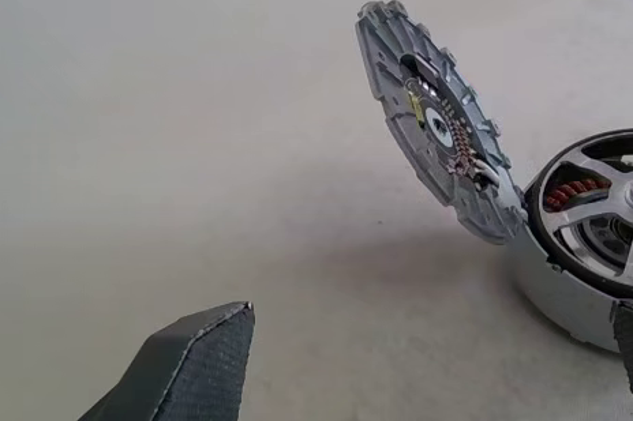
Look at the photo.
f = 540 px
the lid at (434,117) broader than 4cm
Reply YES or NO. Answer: NO.
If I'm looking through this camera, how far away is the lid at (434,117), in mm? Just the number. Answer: 179
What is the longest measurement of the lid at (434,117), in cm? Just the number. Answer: 9.3
